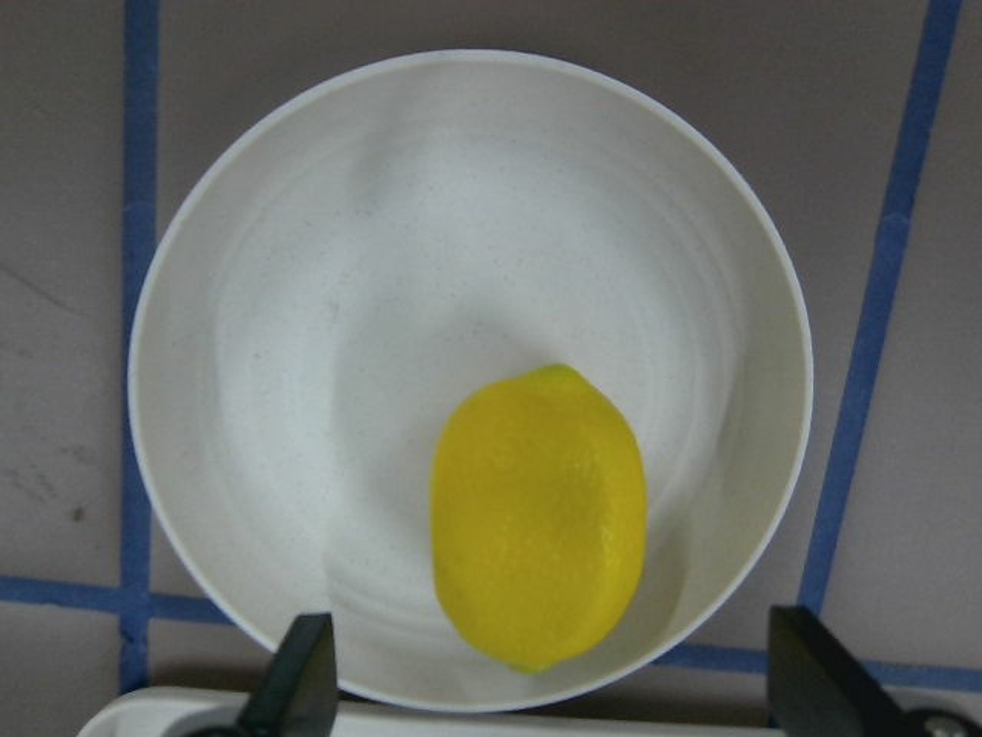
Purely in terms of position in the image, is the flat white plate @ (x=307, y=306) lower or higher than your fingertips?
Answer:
Higher.
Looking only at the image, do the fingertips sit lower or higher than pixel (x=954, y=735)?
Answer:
Higher.
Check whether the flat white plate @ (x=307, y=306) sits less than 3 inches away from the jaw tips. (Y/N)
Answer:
N
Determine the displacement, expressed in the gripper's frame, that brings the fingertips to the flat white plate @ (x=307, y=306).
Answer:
0.070 meters left / 0.070 meters up / 0.068 meters forward.
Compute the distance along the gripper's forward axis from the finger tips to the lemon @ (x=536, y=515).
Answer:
0.023 meters forward.
